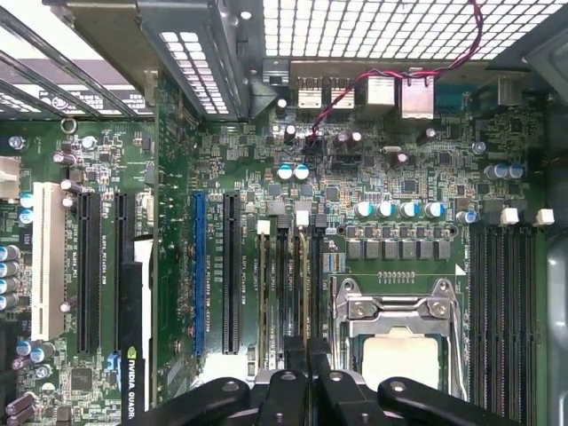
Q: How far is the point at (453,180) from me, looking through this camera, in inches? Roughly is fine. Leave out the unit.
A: 8
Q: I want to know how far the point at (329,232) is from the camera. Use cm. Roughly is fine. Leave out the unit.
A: 21
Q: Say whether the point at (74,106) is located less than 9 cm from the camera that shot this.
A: no
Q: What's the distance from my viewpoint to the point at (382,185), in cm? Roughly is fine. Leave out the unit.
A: 21
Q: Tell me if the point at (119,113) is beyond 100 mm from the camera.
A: yes
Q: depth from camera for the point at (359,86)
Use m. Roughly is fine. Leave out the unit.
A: 0.19
